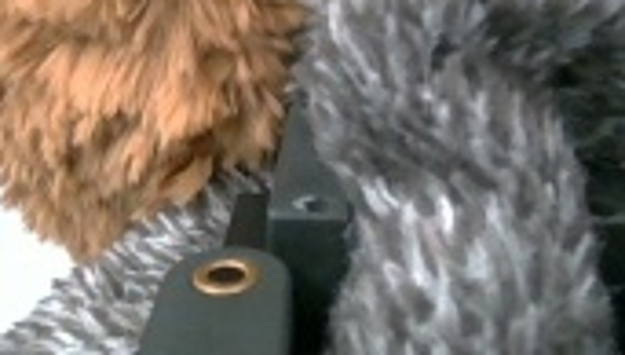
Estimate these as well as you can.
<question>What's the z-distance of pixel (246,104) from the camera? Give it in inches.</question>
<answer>~4.1 inches</answer>
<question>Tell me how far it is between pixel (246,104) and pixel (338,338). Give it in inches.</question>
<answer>~1.6 inches</answer>
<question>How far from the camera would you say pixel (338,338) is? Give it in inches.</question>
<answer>~2.9 inches</answer>
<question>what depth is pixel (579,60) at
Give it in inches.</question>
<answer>~3.1 inches</answer>
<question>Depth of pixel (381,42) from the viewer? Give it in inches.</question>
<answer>~3.0 inches</answer>
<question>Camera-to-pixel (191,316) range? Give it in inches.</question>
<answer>~2.7 inches</answer>
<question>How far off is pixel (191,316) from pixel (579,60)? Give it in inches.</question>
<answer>~1.8 inches</answer>
